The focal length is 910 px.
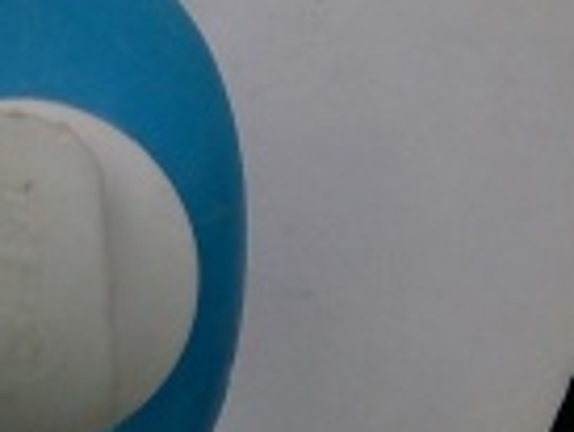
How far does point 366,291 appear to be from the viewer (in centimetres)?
29.2

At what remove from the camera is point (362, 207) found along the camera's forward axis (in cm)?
28.8

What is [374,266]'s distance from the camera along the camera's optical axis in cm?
29.1

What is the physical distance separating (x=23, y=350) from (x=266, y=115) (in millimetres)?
209

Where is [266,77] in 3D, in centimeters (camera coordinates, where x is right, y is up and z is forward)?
(-0.7, 4.1, 27.7)

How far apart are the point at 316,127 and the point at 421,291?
0.199 feet

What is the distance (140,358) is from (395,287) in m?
0.22

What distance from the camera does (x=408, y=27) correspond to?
0.935 feet

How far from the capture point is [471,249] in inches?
11.72

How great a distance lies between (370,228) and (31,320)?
8.72 inches

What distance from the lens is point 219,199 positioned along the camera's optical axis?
0.355 feet

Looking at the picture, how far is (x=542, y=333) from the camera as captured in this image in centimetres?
30.6

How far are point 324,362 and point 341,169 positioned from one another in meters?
0.06

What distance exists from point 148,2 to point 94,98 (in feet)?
0.06

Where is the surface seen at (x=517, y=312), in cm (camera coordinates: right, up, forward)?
(6.9, -3.0, 30.3)

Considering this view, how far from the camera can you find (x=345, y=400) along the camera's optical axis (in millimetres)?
295

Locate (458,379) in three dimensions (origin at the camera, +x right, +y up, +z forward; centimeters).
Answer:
(5.2, -5.2, 30.2)

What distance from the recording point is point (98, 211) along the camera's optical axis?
7.3 cm
